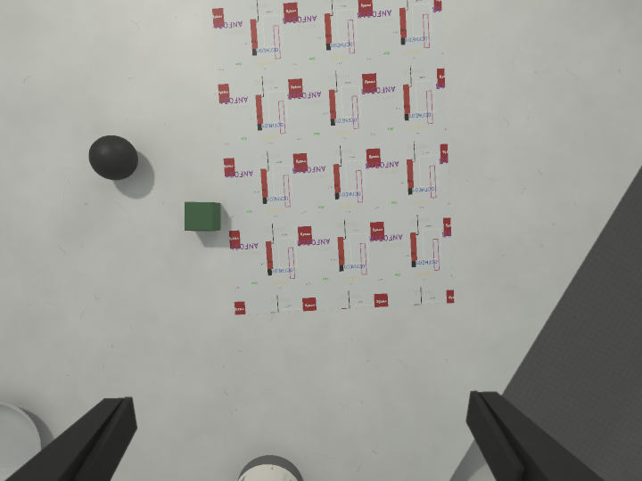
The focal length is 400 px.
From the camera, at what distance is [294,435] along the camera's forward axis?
1.300 feet

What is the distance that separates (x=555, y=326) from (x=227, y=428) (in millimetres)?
1113

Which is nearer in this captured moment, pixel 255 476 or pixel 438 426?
pixel 255 476

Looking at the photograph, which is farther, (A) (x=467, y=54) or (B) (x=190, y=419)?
(B) (x=190, y=419)

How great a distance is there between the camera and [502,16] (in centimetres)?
36.7

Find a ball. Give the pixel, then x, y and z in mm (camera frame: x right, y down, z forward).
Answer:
[113, 158], at (-178, -71, 346)

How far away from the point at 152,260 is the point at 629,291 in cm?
132.8

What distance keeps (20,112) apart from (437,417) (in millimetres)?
494

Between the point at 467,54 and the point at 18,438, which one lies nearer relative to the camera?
the point at 467,54

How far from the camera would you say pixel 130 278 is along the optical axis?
39.1 centimetres

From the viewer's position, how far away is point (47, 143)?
38.5 centimetres

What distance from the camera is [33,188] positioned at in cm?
38.8

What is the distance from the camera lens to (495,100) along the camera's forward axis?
14.63 inches

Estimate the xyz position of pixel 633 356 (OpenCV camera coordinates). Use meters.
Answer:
(0.919, 0.342, 1.188)

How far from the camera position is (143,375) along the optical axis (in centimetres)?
39.6

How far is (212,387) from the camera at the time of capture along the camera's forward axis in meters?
0.395

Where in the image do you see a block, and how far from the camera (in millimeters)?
[202,216], 359 millimeters

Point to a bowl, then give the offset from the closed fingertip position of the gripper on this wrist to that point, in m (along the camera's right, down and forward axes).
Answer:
(16, 439), offset (-0.297, 0.150, 0.286)

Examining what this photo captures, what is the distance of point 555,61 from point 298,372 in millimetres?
376

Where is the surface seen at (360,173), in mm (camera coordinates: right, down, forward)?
(37, -63, 379)
